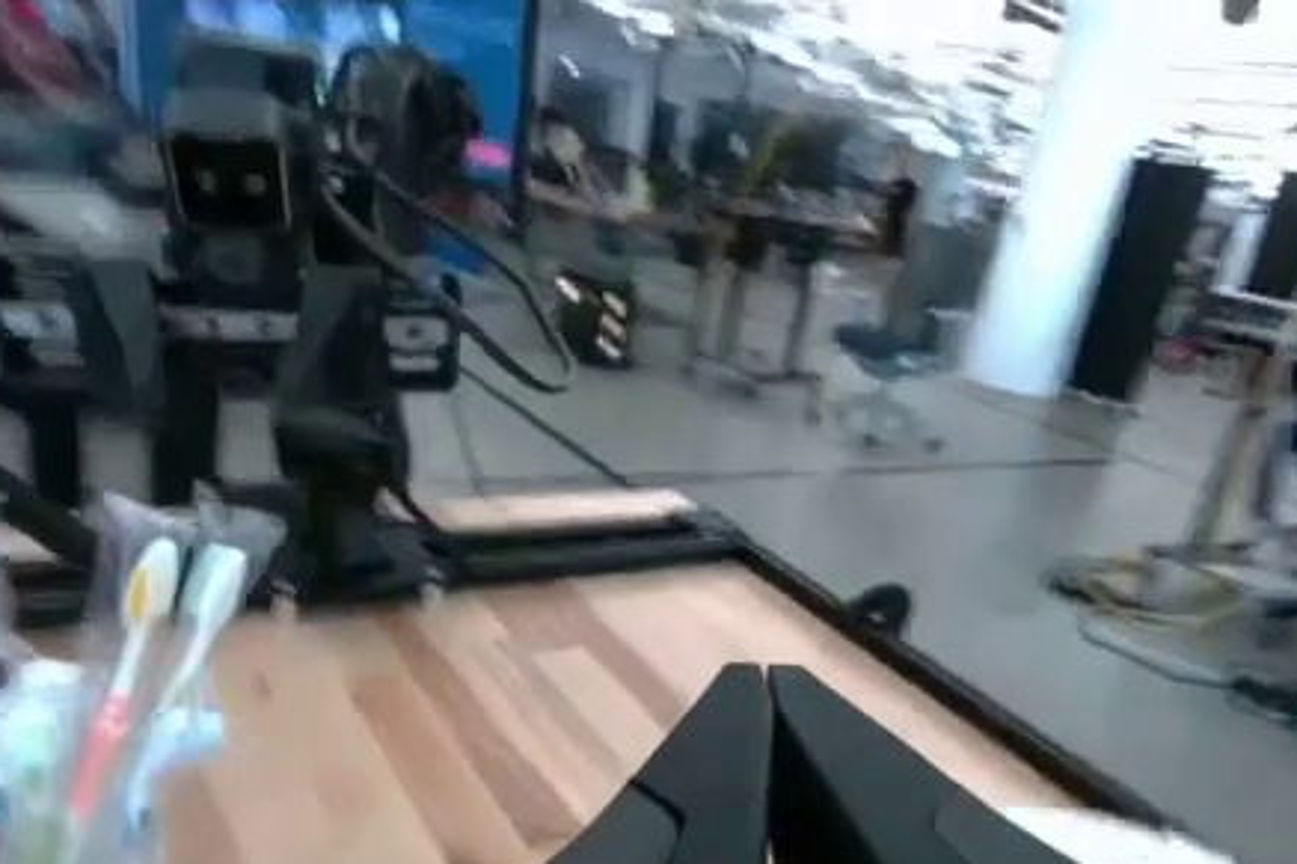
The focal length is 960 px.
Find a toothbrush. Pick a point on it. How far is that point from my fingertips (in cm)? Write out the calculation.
Where the fingertips would meet: at (766, 702), depth ≈ 10.9 cm
Toothbrush: at (155, 568), depth ≈ 32.5 cm
Ahead = object depth - fingertip depth = 32.5 - 10.9 = 21.6 cm
Right of the fingertips ≈ -18.6 cm
Down from the fingertips ≈ -0.8 cm
Straight-line distance = √(ahead² + right² + down²) = √(21.6² + (-18.6)² + (-0.8)²) = 28.5 cm
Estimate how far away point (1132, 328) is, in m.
5.923
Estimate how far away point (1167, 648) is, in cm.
328.7
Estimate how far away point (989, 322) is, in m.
6.072
